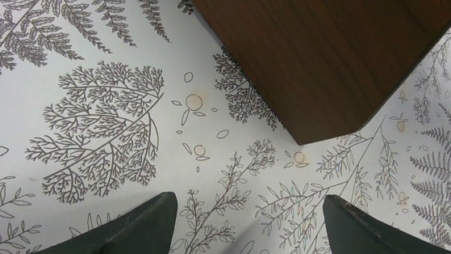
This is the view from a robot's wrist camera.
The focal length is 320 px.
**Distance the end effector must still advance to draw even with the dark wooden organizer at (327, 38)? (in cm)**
Still 4.5 centimeters.

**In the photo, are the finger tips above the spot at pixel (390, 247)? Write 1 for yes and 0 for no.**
1.

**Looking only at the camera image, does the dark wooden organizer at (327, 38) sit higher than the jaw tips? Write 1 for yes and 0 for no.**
1.

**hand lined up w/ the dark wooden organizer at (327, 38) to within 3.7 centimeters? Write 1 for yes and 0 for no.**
0

